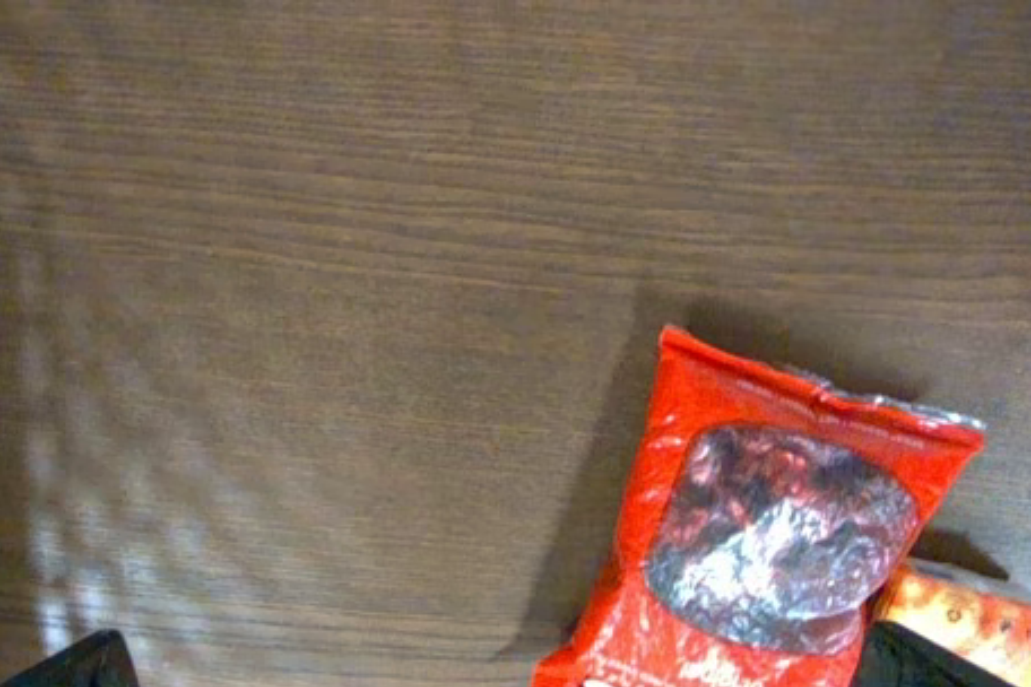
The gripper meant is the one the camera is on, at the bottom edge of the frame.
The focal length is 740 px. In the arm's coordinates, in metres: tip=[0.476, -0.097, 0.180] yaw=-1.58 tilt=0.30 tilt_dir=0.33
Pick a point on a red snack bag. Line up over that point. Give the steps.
Red snack bag: at (794, 475)
Going straight down, the gripper lands at: (551, 411)
Error right in the picture: about 0.083 m
Error up in the picture: about -0.014 m
Picture right, in the arm's axes = (cos(yaw), sin(yaw)) = (cos(-1.58), sin(-1.58)) = (-0.009, -1.000)
Picture up, in the arm's axes = (-sin(yaw), cos(yaw)) = (1.000, -0.009)
Move = error right * picture right + error up * picture up = 0.083 * (-0.009, -1.000) + (-0.014) * (1.000, -0.009) = (-0.015, -0.083) m
New position = tip + move = (0.476, -0.097) + (-0.015, -0.083) = (0.461, -0.180) m
Length of the move = sqrt((-0.015)^2 + (-0.083)^2) = 0.084 m
Lined up before the move (within 0.02 m)? 0.084 >= 0.02, so no
